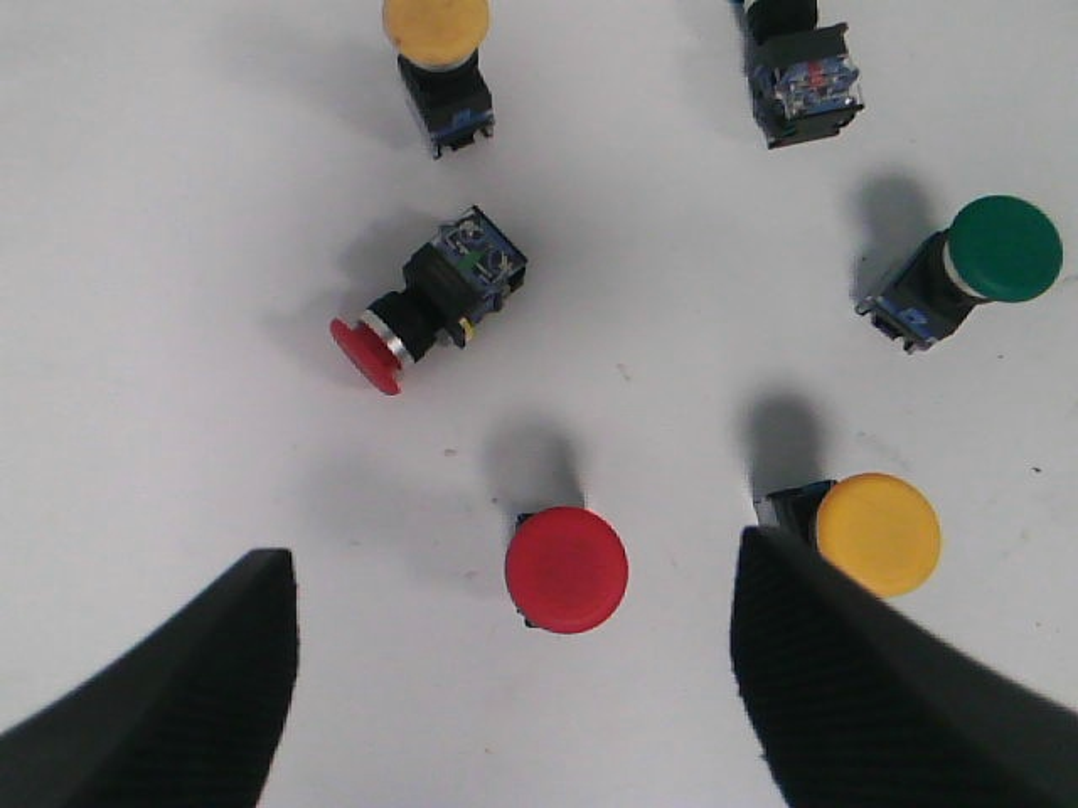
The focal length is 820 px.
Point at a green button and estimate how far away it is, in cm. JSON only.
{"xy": [1004, 244], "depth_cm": 28.2}
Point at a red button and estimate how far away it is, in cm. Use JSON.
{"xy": [566, 564], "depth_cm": 25.9}
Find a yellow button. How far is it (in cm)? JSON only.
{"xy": [878, 526], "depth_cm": 26.1}
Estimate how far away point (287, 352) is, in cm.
34.4
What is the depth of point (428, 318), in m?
0.327
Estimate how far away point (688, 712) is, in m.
0.319
